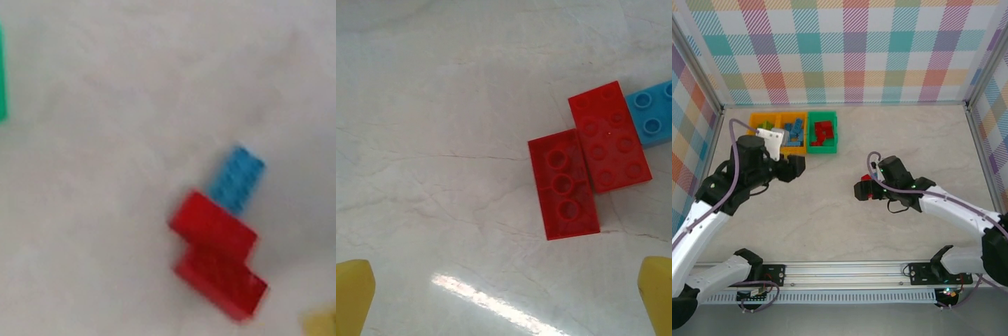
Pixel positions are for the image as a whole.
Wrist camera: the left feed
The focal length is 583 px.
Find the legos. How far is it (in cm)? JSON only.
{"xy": [218, 237], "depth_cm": 43.8}
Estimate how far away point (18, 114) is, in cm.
46.9
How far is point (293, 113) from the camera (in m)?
0.55
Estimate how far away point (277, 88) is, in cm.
56.4
